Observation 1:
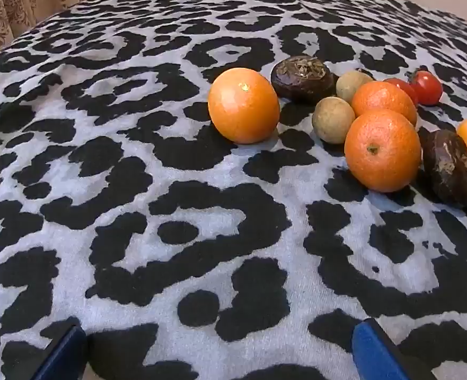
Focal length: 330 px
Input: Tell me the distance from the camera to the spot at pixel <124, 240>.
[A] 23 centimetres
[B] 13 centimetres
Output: B
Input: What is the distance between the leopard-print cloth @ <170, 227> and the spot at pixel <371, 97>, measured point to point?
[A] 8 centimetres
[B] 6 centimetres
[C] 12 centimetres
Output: C
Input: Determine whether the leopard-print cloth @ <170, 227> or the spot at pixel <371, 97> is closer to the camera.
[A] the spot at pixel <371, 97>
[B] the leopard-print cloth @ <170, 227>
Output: B
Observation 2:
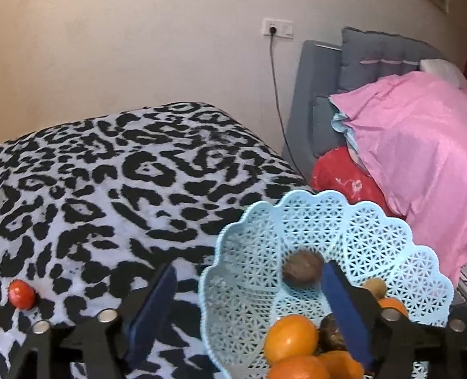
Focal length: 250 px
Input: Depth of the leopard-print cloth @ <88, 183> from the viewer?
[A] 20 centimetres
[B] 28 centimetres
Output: B
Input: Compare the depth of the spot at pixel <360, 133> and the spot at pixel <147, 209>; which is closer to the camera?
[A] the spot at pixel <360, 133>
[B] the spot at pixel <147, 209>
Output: B
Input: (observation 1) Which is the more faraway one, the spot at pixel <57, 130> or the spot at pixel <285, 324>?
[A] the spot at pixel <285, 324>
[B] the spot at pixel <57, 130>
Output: B
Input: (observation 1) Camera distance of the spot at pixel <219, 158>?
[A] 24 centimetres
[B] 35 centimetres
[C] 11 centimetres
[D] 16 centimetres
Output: D
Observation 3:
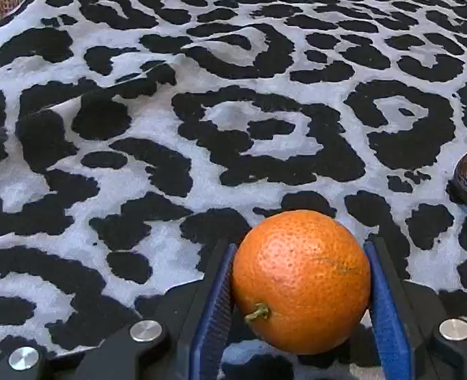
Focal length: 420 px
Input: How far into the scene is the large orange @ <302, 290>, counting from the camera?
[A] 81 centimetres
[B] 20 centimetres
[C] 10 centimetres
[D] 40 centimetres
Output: C
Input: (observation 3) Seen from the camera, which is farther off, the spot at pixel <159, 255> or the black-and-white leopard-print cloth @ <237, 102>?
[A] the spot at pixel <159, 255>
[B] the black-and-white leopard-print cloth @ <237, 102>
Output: B
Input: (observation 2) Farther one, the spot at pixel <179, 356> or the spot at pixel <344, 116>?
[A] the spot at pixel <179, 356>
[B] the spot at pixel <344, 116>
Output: B
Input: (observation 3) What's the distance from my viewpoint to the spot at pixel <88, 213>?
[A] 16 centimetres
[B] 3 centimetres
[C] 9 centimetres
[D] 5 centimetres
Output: A
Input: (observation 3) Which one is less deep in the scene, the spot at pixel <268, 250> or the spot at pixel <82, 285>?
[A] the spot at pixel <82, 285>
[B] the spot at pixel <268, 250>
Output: B
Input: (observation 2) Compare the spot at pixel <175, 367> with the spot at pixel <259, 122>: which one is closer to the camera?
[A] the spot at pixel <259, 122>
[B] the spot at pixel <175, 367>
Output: B
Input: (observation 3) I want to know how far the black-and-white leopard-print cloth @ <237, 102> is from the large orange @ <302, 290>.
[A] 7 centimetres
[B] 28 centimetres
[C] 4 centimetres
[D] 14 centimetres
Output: D
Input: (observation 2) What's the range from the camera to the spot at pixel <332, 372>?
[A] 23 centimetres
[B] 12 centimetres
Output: B
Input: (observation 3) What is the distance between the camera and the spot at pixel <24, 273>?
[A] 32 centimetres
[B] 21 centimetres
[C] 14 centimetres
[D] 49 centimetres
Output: C
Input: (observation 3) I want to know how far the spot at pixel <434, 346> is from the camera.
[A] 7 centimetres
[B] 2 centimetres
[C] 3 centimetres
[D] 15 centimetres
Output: A
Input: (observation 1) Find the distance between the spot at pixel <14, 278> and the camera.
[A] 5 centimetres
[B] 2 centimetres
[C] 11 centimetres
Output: C
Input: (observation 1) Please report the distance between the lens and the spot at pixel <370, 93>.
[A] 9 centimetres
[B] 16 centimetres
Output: B
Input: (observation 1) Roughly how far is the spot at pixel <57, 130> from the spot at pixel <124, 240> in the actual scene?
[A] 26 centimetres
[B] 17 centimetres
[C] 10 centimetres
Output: C
